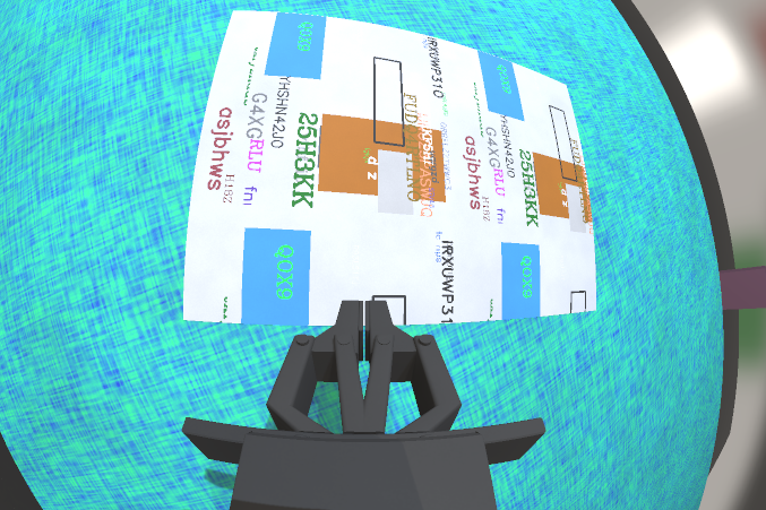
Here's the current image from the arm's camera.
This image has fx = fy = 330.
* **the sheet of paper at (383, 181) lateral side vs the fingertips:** Right.
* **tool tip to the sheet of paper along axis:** 3.1 inches.
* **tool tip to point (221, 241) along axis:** 1.5 inches.
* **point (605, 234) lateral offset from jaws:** Right: 8.4 inches.
